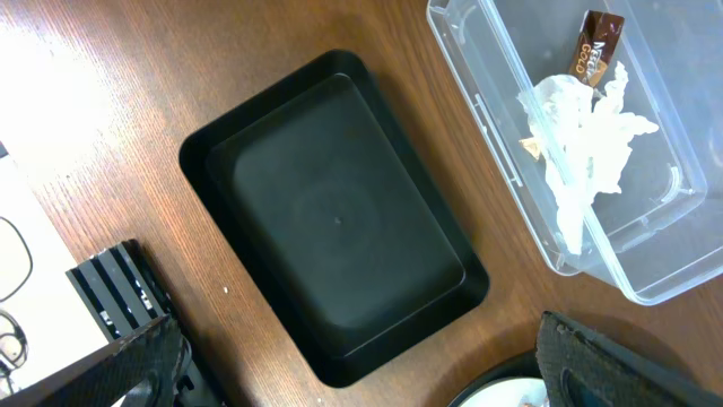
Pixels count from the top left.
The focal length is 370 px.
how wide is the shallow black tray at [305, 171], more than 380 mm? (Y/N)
N
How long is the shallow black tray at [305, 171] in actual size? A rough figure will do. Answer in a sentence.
Taking its longest dimension, the shallow black tray at [305, 171] measures about 281 mm.
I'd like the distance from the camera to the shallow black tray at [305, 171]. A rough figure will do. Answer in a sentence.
From where the picture was taken, the shallow black tray at [305, 171] is about 364 mm away.
